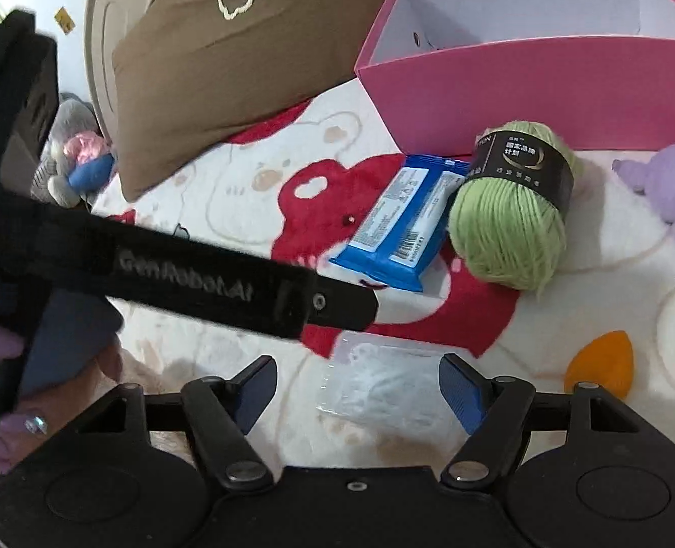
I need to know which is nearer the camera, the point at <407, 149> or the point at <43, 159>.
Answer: the point at <407, 149>
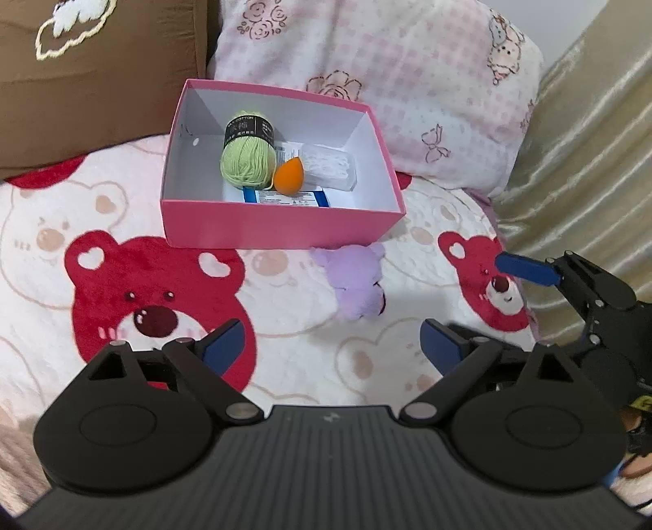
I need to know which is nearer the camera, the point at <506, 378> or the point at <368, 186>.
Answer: the point at <506, 378>
